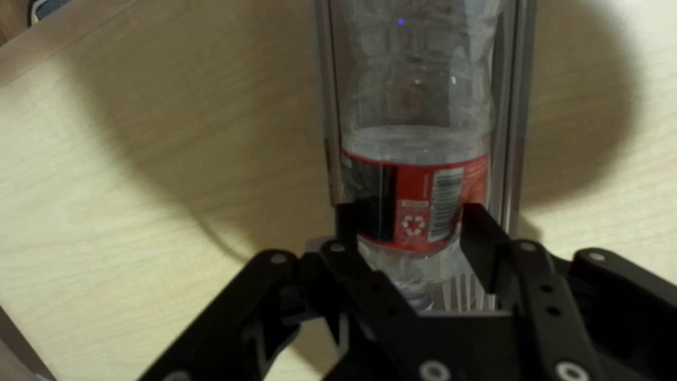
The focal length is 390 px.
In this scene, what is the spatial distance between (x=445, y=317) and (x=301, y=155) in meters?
0.153

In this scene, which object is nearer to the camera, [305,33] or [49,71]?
[305,33]

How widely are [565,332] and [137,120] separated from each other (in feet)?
0.834

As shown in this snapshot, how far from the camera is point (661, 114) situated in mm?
183

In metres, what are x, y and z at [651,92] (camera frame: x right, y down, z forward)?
(0.145, -0.046, 0.181)

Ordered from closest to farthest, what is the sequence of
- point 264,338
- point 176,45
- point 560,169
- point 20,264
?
point 264,338
point 560,169
point 176,45
point 20,264

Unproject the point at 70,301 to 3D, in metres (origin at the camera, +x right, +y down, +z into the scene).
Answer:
(-0.227, 0.092, 0.326)

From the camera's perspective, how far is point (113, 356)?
340mm

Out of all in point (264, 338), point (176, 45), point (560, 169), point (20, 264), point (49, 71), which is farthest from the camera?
point (20, 264)

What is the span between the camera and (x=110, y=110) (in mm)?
249

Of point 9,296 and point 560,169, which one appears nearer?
point 560,169

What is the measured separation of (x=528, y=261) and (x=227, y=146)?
0.184 meters

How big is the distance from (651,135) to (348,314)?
0.182 m

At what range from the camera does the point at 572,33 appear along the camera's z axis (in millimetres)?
180

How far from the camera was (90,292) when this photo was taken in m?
0.316

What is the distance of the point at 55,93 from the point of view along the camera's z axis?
25.3cm

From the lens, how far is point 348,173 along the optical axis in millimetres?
160

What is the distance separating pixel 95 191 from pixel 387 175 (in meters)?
0.232

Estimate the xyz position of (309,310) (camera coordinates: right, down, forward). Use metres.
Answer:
(-0.010, 0.036, 0.119)

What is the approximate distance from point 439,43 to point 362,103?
0.036 metres

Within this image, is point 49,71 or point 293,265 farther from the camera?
point 49,71

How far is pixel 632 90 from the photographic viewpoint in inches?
7.18

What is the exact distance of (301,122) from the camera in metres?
0.224
